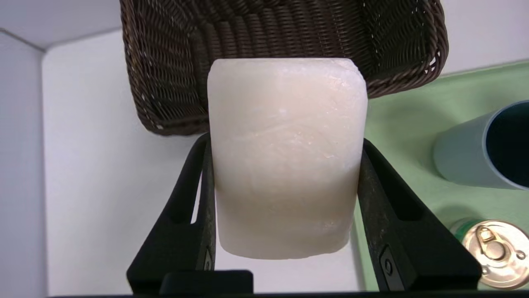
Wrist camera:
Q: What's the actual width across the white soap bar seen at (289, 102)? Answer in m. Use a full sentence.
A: The white soap bar seen at (289, 102) has a width of 0.062 m.
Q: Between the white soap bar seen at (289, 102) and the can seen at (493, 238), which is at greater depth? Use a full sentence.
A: Depth comparison of the white soap bar seen at (289, 102) and the can seen at (493, 238): the farther is the can.
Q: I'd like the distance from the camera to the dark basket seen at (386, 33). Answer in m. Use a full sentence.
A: In this image, the depth of the dark basket seen at (386, 33) is roughly 0.301 m.
